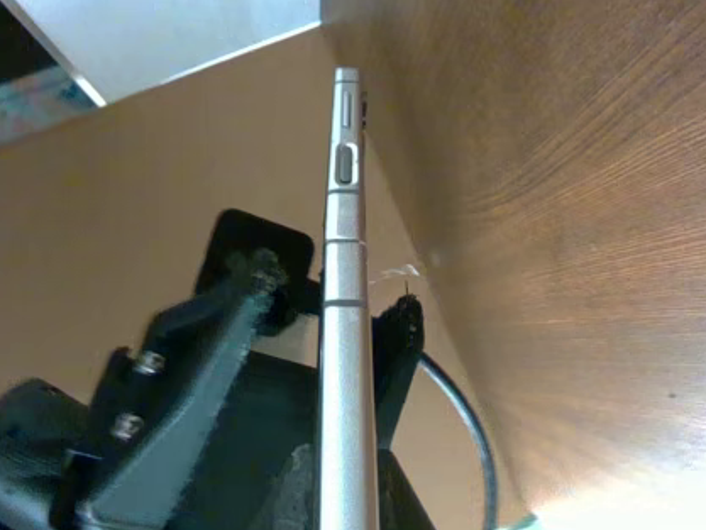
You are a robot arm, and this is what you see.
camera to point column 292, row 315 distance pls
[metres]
Around 0.222 metres.
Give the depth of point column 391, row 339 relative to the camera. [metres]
0.136 metres, roughly.
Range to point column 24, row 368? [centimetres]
Close to 81.7 centimetres.
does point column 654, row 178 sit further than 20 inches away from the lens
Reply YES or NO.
NO
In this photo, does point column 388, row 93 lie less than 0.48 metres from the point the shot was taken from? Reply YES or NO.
NO
